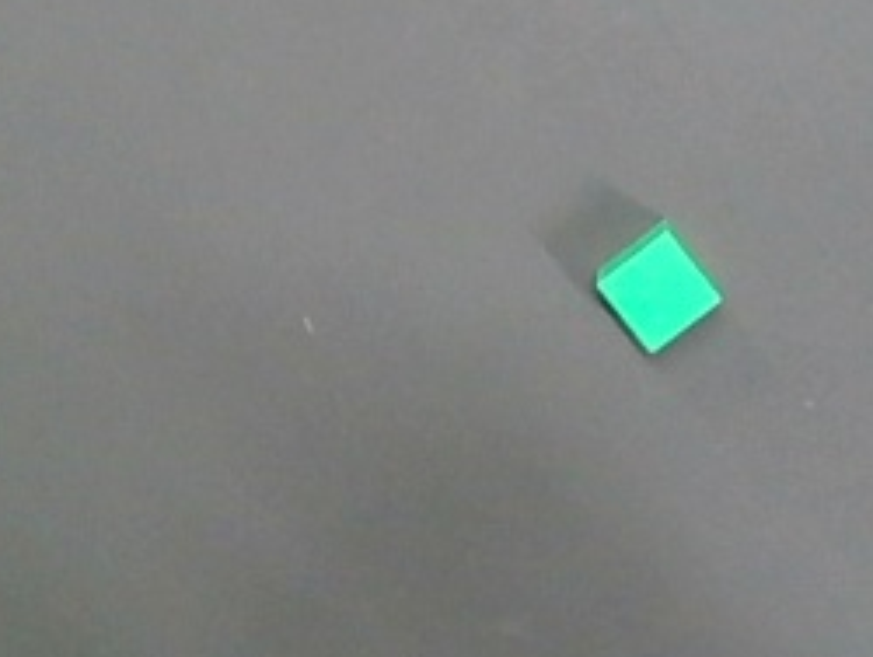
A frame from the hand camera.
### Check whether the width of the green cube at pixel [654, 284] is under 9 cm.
yes

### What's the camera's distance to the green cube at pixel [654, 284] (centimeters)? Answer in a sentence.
The green cube at pixel [654, 284] is at a depth of 54.3 cm.

